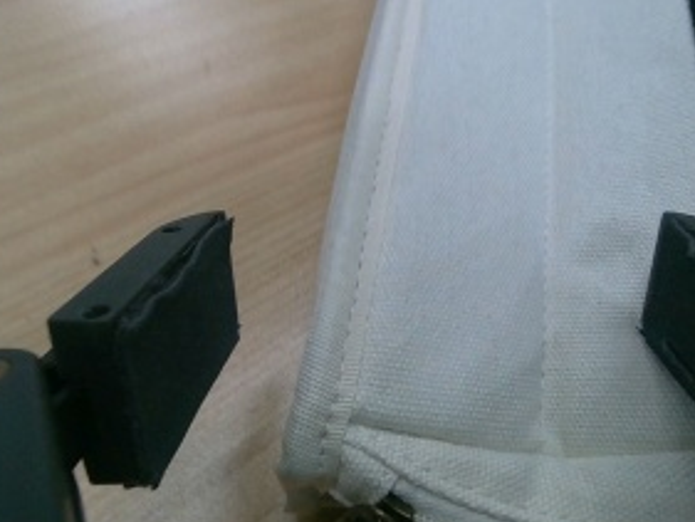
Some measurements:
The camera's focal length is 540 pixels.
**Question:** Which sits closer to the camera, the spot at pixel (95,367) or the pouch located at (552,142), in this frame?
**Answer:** The spot at pixel (95,367) is the nearer one.

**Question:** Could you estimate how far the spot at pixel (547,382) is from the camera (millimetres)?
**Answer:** 96mm from the camera.

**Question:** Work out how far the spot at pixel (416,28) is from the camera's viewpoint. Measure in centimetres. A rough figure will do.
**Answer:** Looks like 16cm.

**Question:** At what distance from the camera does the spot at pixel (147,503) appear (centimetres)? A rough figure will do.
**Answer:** That's 12cm.

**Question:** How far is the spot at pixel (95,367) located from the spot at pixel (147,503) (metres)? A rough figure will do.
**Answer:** About 0.06m.

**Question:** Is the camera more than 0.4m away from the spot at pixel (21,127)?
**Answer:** Nope

